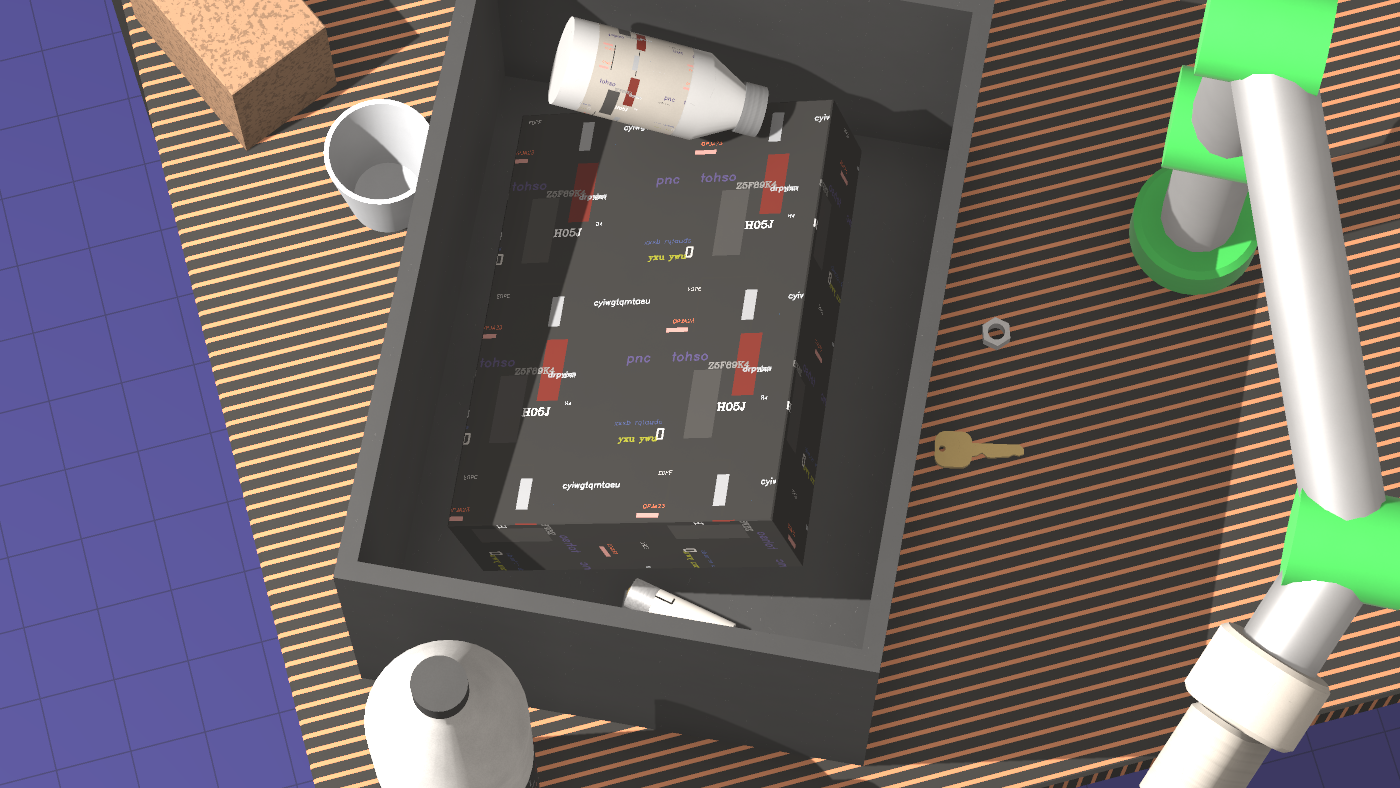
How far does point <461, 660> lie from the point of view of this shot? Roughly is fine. Point <461, 660> sits about 2.3 m away.
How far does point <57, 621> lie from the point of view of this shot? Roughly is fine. Point <57, 621> sits about 3.5 m away.
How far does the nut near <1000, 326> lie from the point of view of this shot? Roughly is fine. The nut near <1000, 326> sits about 2.7 m away.
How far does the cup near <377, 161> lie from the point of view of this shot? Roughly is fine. The cup near <377, 161> sits about 2.7 m away.
